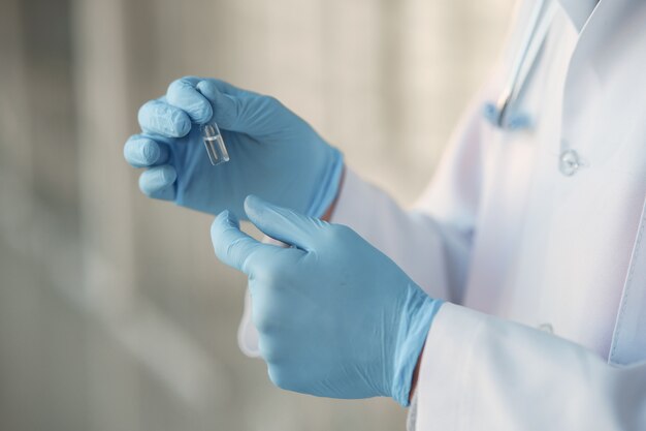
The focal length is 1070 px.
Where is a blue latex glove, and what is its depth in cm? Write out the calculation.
Location: (326, 306)
Edge pixels: (225, 211), (409, 380)
Size in pixels = sqrt((409 - 225)^2 + (380 - 211)^2) = 250 px
Real size: about 14.4 cm
Distance from the camera = focal length * real size / size in pixels = 1070 * 14.4 / 250 = 61.6 cm
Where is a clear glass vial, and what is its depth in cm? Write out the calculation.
Location: (214, 144)
Edge pixels: (207, 123), (221, 162)
Size in pixels = sqrt((221 - 207)^2 + (162 - 123)^2) = 41 px
Real size: about 2.7 cm
Distance from the camera = focal length * real size / size in pixels = 1070 * 2.7 / 41 = 70.5 cm
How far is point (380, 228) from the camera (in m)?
0.83
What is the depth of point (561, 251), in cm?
71.0
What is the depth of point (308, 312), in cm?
61.0
